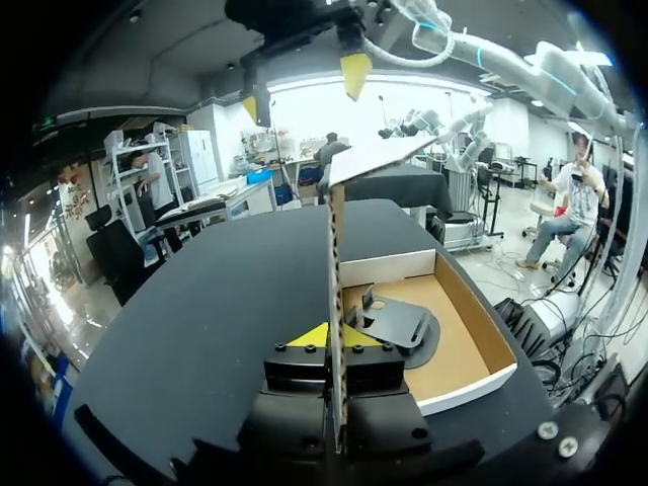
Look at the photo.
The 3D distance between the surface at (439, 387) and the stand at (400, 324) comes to 0.08 m.
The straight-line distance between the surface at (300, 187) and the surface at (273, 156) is 1.07 m.
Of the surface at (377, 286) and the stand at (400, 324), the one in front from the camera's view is the stand at (400, 324).
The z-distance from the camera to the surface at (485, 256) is 1.56 m.
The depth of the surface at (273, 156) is 4.25 m.
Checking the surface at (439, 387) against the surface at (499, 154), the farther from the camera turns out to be the surface at (499, 154).
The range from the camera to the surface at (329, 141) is 3.65 m.
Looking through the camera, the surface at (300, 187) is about 4.07 m away.
